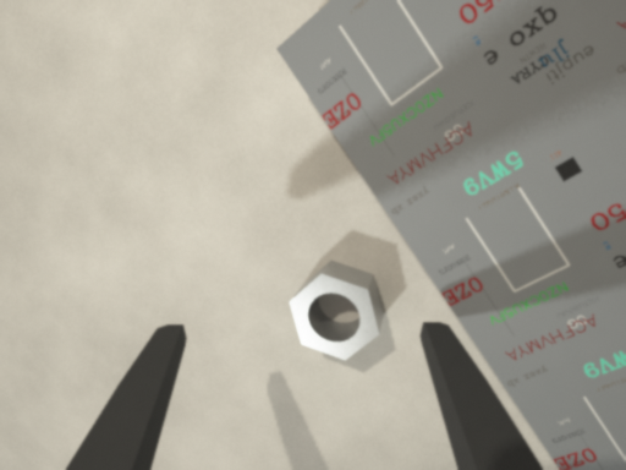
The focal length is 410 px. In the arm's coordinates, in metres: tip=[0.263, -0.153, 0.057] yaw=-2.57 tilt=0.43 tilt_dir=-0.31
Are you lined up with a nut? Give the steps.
Nut: pixel (331, 329)
Spot straight below the gripper: (330, 286)
Error right in the picture ≈ 0.003 m
Error up in the picture ≈ -0.012 m
Picture right, in the arm's axes = (cos(yaw), sin(yaw)) = (cos(-2.57), sin(-2.57)) = (-0.841, -0.541)
Picture up, in the arm's axes = (-sin(yaw), cos(yaw)) = (0.541, -0.841)
Move = error right × picture right + error up × picture up = 0.003 × (-0.841, -0.541) + (-0.012) × (0.541, -0.841) = (-0.009, 0.008) m
Target = tip + move = (0.263, -0.153) + (-0.009, 0.008) = (0.254, -0.145) m
Length of the move = √((-0.009)² + 0.008²) = 0.012 m
Lined up (within 0.02 m)? 0.012 < 0.02, so yes
